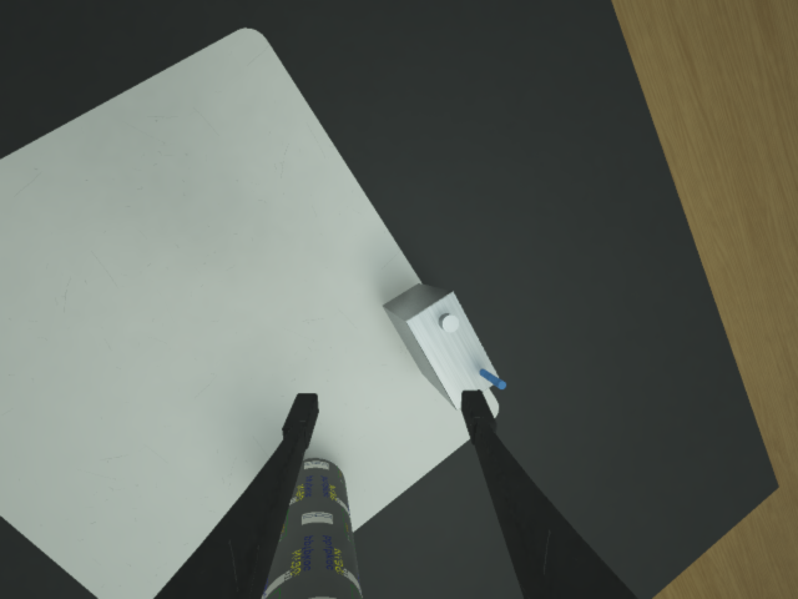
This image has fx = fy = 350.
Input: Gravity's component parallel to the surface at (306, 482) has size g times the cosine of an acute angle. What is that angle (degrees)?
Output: 0 degrees
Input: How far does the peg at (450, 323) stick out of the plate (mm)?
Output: 7 mm
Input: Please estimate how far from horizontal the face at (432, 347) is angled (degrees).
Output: 0 degrees
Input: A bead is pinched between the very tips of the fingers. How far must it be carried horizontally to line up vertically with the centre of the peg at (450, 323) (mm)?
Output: 52 mm
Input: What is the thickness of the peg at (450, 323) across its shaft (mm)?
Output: 10 mm
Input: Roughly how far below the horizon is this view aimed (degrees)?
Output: 75 degrees
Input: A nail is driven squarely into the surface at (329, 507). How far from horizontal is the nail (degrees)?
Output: 0 degrees
